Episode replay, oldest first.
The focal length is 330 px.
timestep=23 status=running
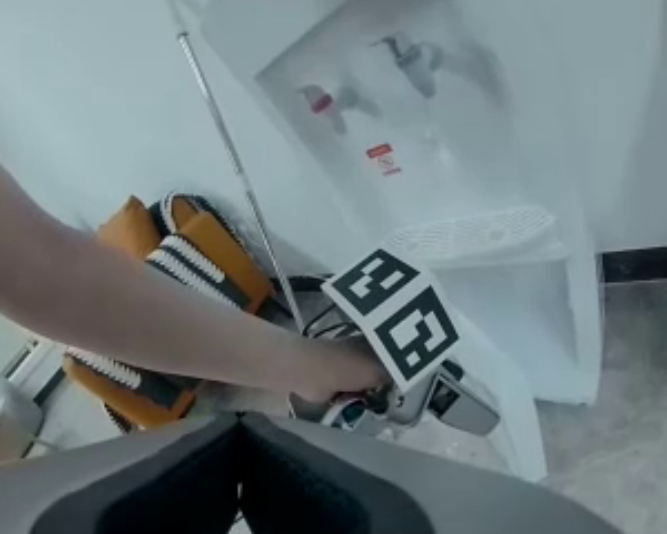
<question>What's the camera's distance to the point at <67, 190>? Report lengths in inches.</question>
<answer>72.9 in</answer>
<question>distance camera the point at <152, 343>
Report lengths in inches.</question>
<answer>8.2 in</answer>
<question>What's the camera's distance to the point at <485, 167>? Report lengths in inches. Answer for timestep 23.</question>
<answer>14.7 in</answer>
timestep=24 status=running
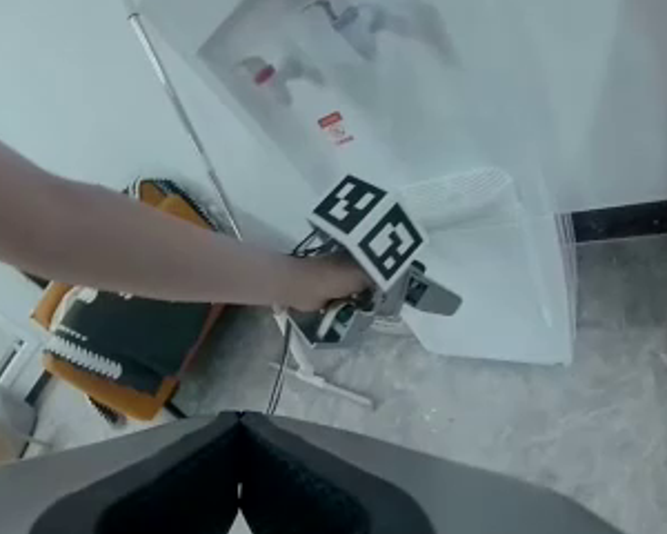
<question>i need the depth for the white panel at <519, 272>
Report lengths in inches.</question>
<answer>19.5 in</answer>
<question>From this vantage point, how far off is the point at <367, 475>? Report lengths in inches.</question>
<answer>2.4 in</answer>
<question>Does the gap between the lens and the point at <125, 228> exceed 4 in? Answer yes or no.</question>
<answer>yes</answer>
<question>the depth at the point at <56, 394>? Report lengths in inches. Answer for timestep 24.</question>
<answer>80.2 in</answer>
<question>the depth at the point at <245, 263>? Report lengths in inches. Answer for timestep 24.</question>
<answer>11.0 in</answer>
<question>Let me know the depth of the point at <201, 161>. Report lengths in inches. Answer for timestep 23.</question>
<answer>39.9 in</answer>
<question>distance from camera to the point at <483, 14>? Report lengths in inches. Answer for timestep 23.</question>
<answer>9.3 in</answer>
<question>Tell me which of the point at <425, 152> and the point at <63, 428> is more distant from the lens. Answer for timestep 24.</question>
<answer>the point at <63, 428></answer>
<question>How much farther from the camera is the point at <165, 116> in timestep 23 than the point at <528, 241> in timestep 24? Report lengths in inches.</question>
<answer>18.5 in</answer>
